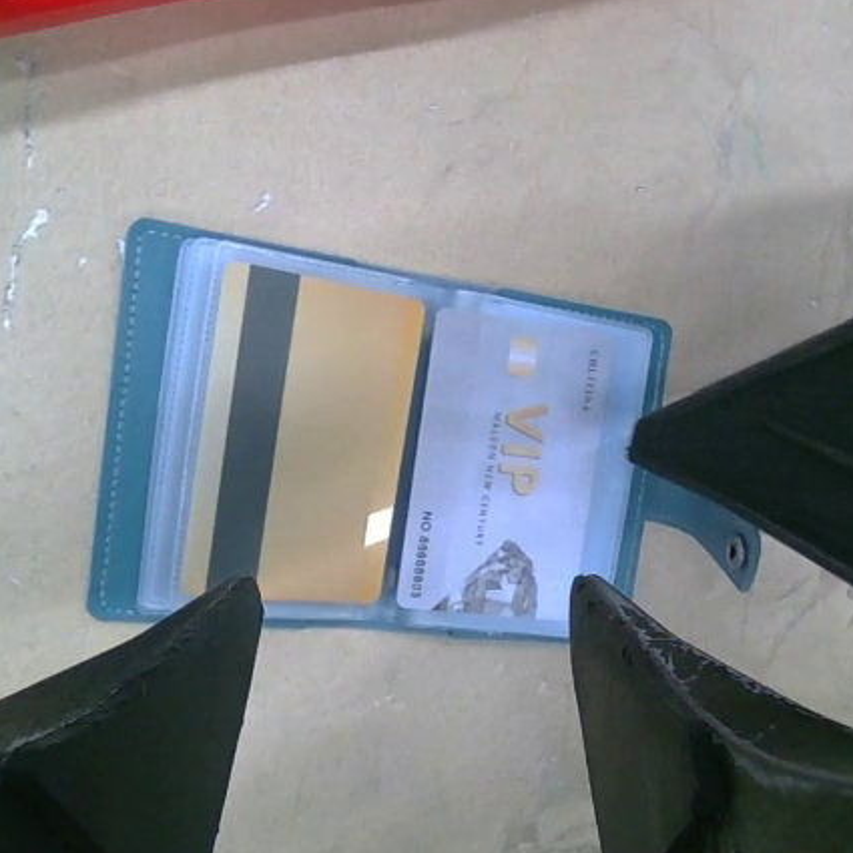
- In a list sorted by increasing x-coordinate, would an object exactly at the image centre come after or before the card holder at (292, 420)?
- After.
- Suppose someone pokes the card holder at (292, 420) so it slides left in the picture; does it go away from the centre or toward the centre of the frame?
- Away from the centre.
